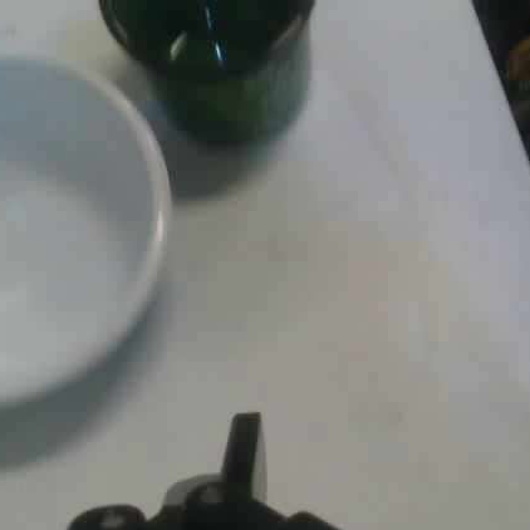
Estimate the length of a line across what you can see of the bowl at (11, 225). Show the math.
Physical size ≈ 14.2 cm
Edge pixels: (28, 60), (28, 398)
Apparent size = 398 − 60 = 338 px
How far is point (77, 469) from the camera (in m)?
0.34
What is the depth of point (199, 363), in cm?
34.8
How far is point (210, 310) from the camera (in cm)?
35.5
